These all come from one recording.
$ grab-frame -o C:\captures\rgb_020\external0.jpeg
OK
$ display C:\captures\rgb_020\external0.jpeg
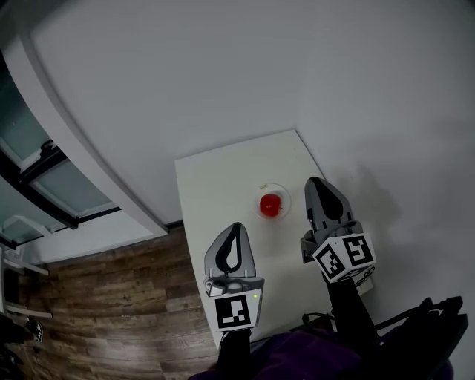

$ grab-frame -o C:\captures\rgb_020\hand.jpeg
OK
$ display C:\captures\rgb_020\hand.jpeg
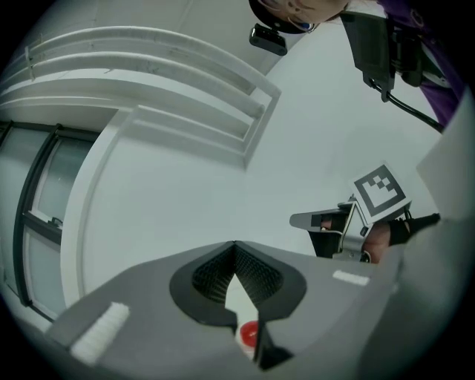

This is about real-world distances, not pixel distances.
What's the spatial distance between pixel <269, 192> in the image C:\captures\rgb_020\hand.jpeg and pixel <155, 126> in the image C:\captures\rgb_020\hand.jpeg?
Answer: 87.4 cm
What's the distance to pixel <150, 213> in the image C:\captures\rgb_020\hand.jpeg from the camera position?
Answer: 47.5 cm
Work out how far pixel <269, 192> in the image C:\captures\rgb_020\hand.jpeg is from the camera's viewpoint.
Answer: 67.7 cm
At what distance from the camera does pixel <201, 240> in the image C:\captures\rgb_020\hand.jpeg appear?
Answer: 58.3 cm
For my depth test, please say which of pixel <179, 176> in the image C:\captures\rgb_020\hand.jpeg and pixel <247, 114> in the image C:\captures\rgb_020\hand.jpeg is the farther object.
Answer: pixel <247, 114> in the image C:\captures\rgb_020\hand.jpeg
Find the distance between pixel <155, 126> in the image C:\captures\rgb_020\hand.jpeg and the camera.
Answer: 58.7 cm
